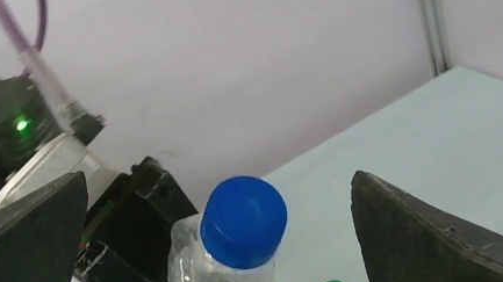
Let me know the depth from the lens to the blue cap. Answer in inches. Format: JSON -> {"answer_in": 6.1}
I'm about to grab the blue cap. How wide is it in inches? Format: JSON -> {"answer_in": 1.1}
